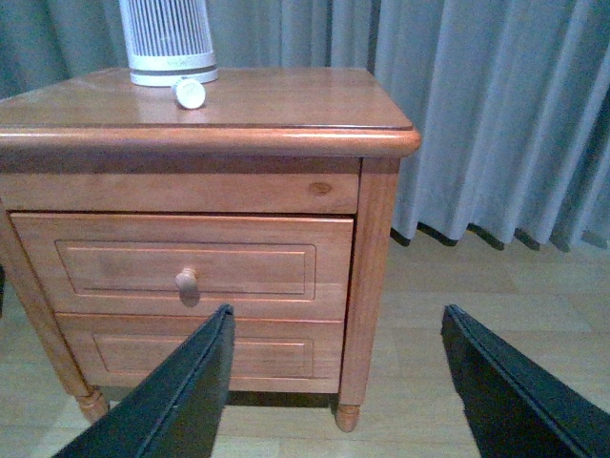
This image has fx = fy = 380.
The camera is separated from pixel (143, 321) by 20.4 in.
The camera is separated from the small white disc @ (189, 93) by 17.4 in.
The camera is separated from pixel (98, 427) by 2.4 in.
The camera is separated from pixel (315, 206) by 16.7 in.
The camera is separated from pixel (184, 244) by 17.8 in.
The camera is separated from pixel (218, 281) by 18.8 in.
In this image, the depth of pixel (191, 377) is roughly 3.0 in.
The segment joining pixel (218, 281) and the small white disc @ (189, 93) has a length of 9.0 in.
